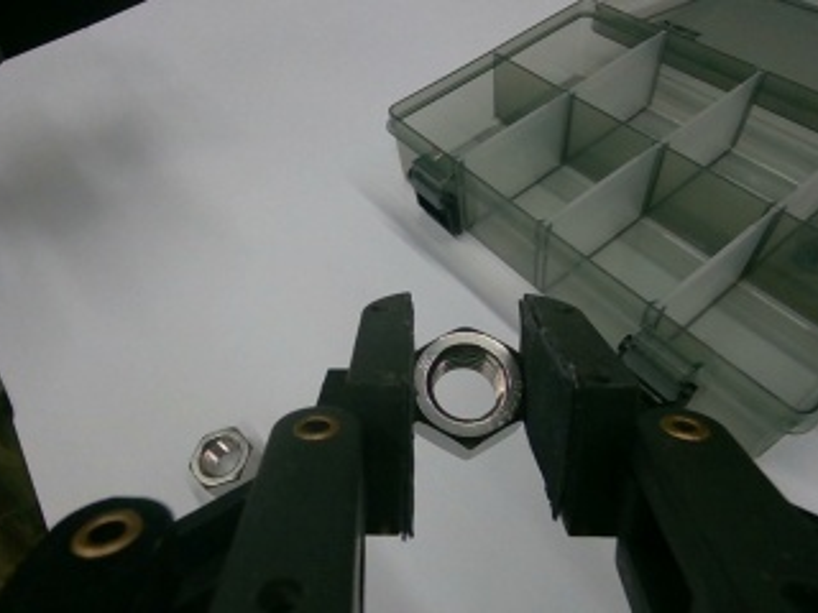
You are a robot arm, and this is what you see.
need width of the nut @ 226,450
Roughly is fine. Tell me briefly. Somewhere near 18 mm.
